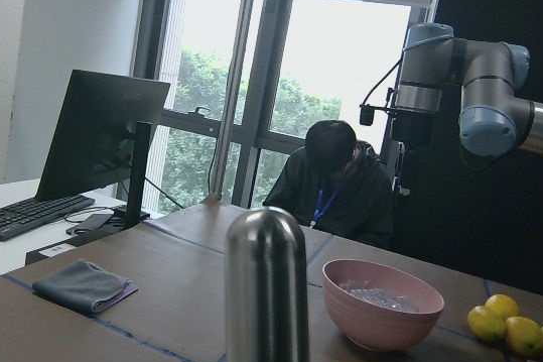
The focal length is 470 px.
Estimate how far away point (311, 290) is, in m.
0.937
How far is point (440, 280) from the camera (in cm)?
113.0
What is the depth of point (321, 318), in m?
0.831
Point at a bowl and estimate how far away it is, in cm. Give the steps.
Location: (400, 316)
Edge pixels: (324, 289), (433, 326)
Size in the image = sqrt((433 - 324)**2 + (326 - 289)**2) = 115 px
Physical size ~ 17.0 cm
Distance from the camera = focal length * physical size / size in the image = 470 * 17.0 / 115 = 69.5 cm
